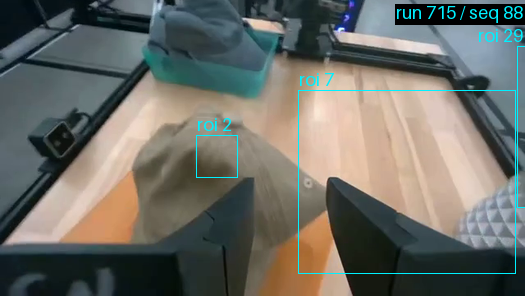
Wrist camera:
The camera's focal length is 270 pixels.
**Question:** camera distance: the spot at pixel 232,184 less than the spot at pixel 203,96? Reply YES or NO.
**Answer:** YES

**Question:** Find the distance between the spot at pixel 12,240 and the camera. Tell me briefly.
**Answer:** The spot at pixel 12,240 sits about 13 inches away.

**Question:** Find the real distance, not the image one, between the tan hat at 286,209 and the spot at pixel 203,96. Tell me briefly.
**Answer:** Estimated: 15 inches.

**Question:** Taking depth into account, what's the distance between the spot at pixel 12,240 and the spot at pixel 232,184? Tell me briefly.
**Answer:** That's roughly 13 inches.

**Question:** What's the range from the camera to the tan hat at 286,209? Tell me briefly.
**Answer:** The camera is 9 inches from the tan hat at 286,209.

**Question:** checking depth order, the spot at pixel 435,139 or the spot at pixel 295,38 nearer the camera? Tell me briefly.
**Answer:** The spot at pixel 435,139 sits closer.

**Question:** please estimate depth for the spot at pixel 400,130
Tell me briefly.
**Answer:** Maybe 20 inches.

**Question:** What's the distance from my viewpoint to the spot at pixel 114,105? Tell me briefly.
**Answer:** I'd estimate 20 inches.

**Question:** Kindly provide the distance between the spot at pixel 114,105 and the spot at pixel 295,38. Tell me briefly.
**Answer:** Best guess: 18 inches.

